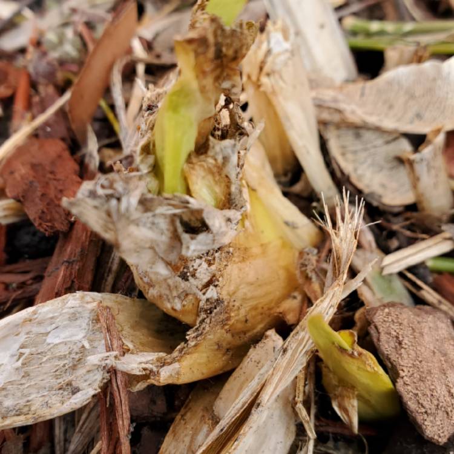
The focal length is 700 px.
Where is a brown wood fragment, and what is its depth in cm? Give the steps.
Pixel: (71, 264)
Opposite edges: (44, 302), (90, 230)
Span in the image = √((90 − 44)² + (302 − 230)²) = 85 px
Physical span ≈ 2.4 cm
Distance = focal length × physical span / span in the image = 700 × 2.4 / 85 = 19.8 cm
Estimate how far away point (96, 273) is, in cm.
19.8
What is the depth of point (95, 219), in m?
0.149
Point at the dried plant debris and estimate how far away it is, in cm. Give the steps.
Pixel: (288, 104)
Opposite edges: (261, 35), (330, 202)
Span in the image = √((330 − 261)² + (202 − 35)²) = 181 px
Physical span ≈ 5.3 cm
Distance = focal length × physical span / span in the image = 700 × 5.3 / 181 = 20.5 cm
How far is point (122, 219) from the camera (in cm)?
14.8
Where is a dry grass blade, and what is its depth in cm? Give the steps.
Pixel: (301, 399)
Opposite edges: (303, 369), (310, 438)
Span in the image = √((310 − 303)² + (438 − 369)²) = 69 px
Physical span ≈ 1.7 cm
Distance = focal length × physical span / span in the image = 700 × 1.7 / 69 = 17.2 cm
